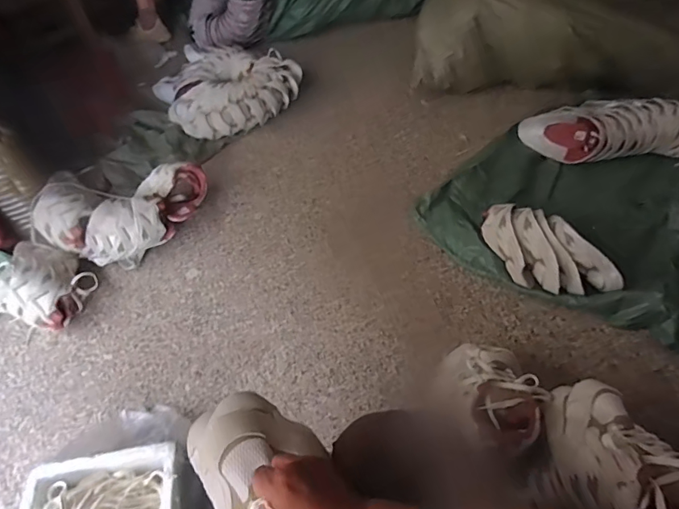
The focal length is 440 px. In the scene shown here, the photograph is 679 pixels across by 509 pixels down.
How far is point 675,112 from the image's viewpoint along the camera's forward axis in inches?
48.93

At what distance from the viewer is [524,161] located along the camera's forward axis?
4.133 ft

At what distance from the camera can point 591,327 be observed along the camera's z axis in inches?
40.77

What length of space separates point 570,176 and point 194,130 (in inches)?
46.35

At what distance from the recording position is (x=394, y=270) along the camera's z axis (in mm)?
1145

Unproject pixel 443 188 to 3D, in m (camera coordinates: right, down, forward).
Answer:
(0.294, -0.188, 1.277)

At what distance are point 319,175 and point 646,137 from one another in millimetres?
918

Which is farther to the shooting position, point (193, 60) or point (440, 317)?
point (193, 60)

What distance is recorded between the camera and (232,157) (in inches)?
57.73

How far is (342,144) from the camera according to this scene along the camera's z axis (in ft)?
4.79

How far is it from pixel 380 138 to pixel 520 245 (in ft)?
2.03

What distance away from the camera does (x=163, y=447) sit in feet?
2.46

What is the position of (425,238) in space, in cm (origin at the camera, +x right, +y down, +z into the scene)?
(22.9, -4.3, 119.9)

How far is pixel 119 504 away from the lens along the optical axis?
71.7 centimetres

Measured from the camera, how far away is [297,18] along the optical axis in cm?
184.7

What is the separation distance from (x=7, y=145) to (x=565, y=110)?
61.32 inches

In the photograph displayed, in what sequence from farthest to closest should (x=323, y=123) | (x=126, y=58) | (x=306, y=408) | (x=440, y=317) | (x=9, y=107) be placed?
1. (x=126, y=58)
2. (x=323, y=123)
3. (x=9, y=107)
4. (x=440, y=317)
5. (x=306, y=408)

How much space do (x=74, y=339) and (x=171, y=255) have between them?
0.32 metres

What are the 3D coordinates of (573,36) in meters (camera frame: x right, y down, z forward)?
(0.720, -0.672, 1.399)

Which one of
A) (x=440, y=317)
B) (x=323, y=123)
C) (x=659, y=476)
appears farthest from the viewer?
(x=323, y=123)

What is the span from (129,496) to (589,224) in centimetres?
117.9

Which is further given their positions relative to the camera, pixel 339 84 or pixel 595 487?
pixel 339 84

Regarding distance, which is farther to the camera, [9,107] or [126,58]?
[126,58]
